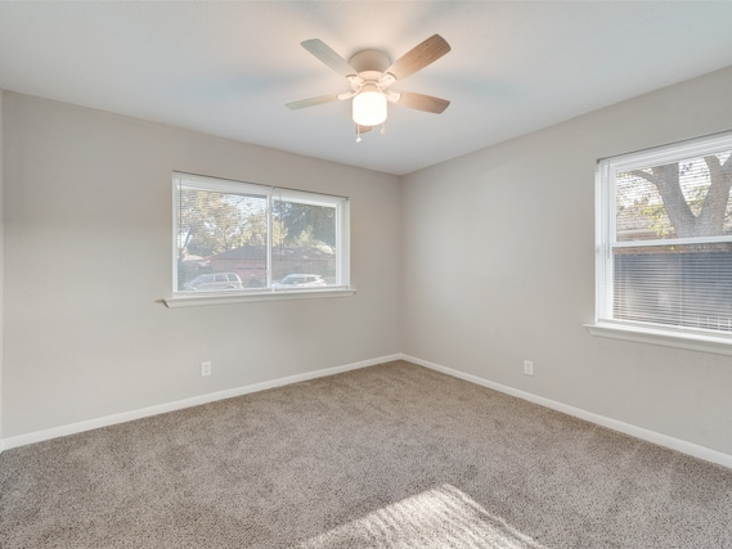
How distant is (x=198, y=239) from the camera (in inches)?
118

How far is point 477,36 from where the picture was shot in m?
1.82

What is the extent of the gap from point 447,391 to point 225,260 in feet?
7.89

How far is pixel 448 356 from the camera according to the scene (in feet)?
12.7

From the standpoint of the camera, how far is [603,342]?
269 cm

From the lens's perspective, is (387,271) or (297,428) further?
(387,271)

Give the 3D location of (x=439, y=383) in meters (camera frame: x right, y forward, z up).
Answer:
(0.74, 3.57, -1.11)

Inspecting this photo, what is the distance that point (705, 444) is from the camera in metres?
2.24

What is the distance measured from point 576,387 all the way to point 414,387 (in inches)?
53.7

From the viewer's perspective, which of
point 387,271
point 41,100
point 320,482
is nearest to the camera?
point 320,482

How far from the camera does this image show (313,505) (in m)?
1.76

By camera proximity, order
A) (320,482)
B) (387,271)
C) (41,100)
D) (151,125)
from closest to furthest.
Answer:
(320,482)
(41,100)
(151,125)
(387,271)

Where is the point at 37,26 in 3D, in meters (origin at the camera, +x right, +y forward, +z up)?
(-1.62, 1.67, 1.22)

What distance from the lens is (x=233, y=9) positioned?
5.23 ft

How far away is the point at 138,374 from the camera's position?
270 cm

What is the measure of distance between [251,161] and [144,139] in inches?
34.0

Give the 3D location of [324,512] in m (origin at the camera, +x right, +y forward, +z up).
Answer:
(-0.21, 1.72, -1.17)

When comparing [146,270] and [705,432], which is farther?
[146,270]

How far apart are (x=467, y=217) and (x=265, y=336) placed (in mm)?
2357

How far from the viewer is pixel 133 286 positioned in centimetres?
267

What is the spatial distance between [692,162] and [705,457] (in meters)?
1.85

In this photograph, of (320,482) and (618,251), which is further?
(618,251)

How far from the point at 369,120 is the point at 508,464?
7.20ft
